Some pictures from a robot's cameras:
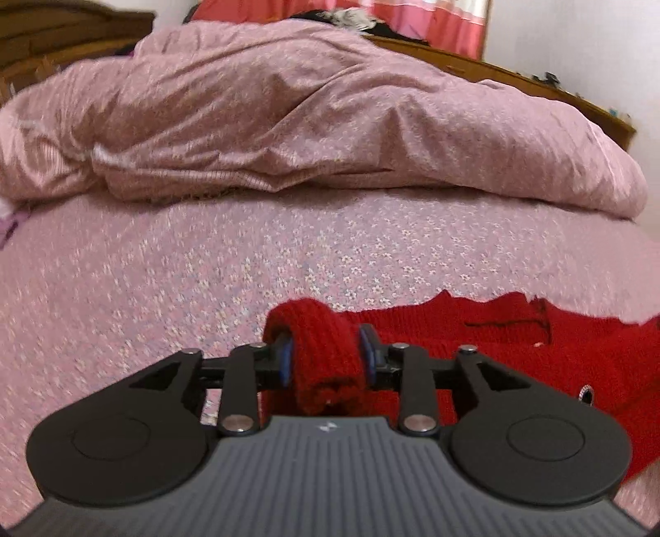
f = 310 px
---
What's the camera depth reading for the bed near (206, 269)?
0.324 m.
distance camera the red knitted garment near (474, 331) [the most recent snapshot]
0.273 m.
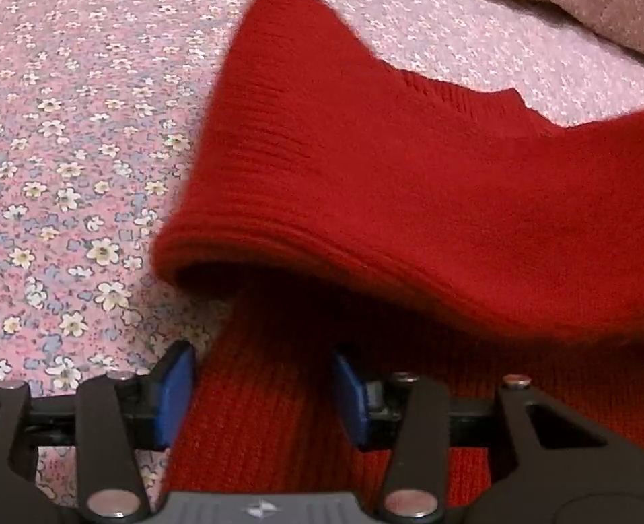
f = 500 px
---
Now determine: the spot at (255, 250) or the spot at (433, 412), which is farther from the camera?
The spot at (255, 250).
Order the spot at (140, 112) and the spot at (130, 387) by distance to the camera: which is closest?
The spot at (130, 387).
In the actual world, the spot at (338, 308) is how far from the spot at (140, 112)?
0.149 m.
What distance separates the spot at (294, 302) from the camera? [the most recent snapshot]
0.160 m.
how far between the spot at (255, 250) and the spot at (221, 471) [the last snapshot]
0.062 m.
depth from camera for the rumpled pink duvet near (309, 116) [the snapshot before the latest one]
0.419 m.
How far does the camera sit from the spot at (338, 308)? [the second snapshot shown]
0.160 m.
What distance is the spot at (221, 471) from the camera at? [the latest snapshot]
0.126 m.
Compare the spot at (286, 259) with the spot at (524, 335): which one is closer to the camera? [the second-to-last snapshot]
The spot at (524, 335).
